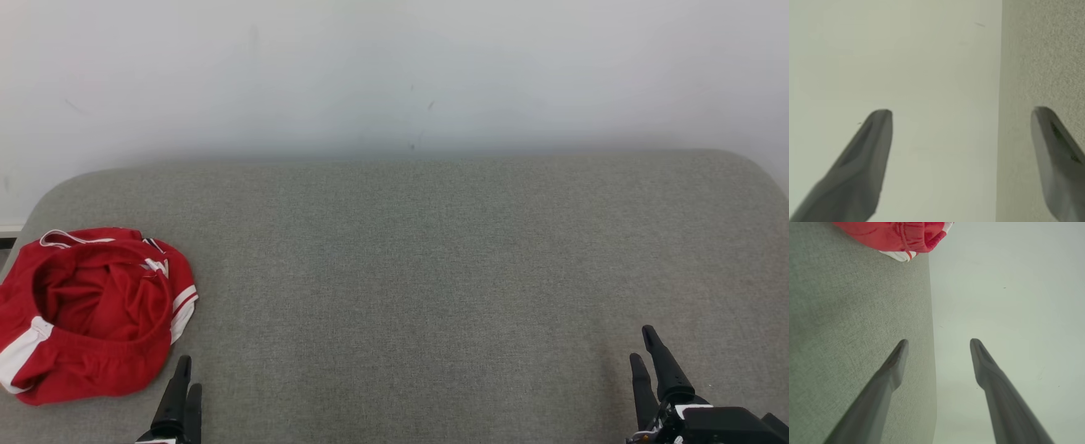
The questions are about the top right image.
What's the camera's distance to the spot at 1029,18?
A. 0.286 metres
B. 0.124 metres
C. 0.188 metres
A
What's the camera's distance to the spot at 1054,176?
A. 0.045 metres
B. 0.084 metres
B
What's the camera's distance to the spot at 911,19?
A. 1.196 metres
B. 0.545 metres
B
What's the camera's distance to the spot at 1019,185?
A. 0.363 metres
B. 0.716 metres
A
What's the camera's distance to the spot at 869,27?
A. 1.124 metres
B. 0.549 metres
B
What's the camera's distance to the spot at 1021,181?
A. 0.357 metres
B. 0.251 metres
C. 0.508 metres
A
